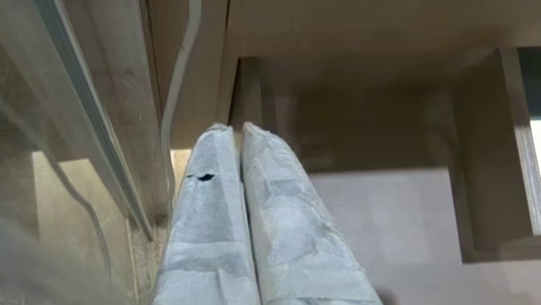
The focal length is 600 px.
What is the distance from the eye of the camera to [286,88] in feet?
1.849

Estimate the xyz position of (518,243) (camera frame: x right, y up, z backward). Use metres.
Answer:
(0.198, -0.074, -0.523)

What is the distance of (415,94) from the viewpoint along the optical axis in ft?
1.975

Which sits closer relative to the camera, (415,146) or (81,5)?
(81,5)

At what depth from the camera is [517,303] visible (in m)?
0.582

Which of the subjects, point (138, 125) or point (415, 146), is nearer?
point (138, 125)

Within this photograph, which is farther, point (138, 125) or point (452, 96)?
point (452, 96)

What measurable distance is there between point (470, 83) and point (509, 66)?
0.056 m

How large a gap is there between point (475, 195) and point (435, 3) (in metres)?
0.226

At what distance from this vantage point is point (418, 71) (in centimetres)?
54.1

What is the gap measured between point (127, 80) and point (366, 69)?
0.776 ft

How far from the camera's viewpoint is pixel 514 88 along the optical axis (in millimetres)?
510

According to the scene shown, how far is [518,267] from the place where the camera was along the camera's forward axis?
59.1cm

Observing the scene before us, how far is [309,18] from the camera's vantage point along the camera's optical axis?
1.309 ft

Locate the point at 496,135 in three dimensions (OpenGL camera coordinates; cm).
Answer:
(18.2, 1.3, -52.7)

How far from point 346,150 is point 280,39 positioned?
0.618 feet

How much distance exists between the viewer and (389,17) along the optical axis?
41.0 cm
